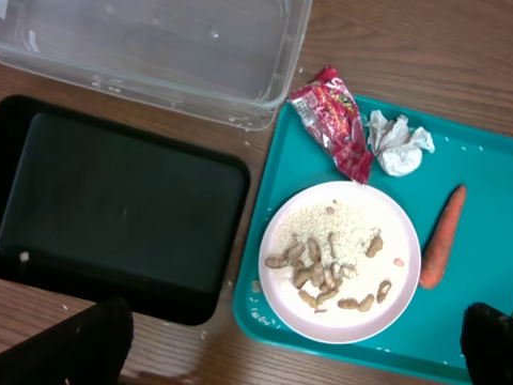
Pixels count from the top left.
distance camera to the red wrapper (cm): 38.5
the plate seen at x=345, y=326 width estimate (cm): 18.3
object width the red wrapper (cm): 5.5
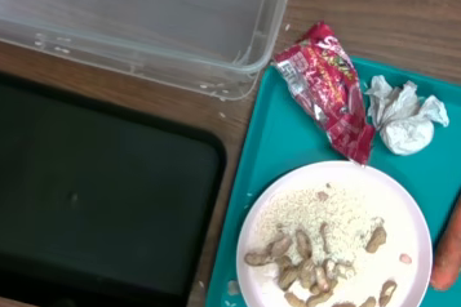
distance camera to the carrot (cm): 39.7
